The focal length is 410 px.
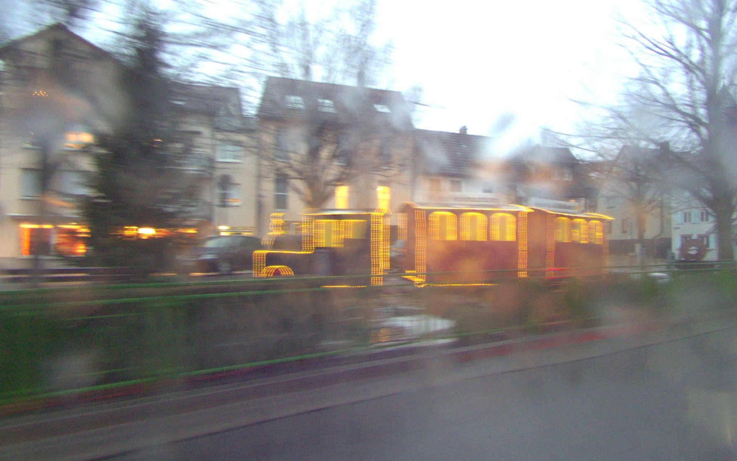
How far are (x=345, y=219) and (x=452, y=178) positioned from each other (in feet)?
68.1

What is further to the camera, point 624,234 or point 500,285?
point 624,234

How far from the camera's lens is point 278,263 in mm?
10267

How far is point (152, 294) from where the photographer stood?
12.4 ft

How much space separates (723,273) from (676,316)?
10.3 ft

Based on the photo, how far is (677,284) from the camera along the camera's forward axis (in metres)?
8.41

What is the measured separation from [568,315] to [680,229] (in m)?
41.0

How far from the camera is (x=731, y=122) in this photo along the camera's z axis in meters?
9.94

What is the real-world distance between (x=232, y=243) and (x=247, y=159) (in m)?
12.0

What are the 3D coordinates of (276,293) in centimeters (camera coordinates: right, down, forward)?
(-99, 65, 438)

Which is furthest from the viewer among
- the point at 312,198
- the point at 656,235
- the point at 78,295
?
the point at 656,235

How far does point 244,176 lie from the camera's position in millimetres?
26669

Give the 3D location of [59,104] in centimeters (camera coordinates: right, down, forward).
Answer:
(-496, -195, 662)

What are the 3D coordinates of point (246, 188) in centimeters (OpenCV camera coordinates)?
(-791, -266, 2668)

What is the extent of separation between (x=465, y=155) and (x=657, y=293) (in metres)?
23.7

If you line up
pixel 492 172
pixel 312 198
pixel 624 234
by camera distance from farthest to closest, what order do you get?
pixel 624 234 > pixel 492 172 > pixel 312 198

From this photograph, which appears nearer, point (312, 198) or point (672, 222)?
point (312, 198)

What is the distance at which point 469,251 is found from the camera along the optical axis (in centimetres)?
1045

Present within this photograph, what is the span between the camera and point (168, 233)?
11049 millimetres

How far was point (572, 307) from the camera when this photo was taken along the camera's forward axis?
6.71 metres

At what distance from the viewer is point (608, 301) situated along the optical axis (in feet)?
24.6

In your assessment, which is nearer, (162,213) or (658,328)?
(658,328)

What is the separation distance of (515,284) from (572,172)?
9530 millimetres
